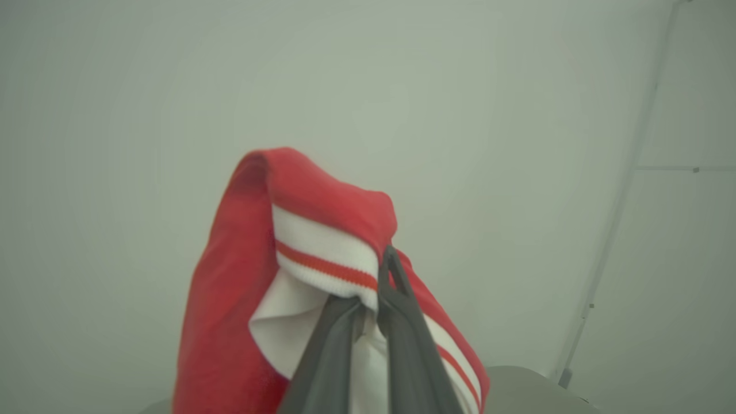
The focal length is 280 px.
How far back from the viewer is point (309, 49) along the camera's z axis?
0.55m

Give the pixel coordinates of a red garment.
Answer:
(241, 275)

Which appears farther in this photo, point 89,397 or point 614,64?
point 614,64

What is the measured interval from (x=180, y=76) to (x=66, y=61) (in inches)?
6.41

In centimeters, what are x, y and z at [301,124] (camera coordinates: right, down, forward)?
(-13.4, -21.6, 58.0)

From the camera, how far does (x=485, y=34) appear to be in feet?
2.03

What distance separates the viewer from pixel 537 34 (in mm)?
661

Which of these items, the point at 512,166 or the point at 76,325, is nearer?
the point at 76,325

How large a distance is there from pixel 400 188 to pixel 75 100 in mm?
615

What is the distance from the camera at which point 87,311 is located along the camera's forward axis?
0.50 metres

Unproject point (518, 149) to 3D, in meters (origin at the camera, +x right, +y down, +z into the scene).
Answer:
(0.397, -0.211, 0.734)

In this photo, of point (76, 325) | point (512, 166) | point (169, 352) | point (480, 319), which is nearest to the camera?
point (76, 325)

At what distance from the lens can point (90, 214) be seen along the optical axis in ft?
1.55

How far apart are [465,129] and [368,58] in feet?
0.91

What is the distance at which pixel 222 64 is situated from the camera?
1.657ft

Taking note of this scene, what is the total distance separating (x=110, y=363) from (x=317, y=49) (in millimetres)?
741

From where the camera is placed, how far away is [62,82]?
0.42 metres

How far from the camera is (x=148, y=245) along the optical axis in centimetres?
51.9
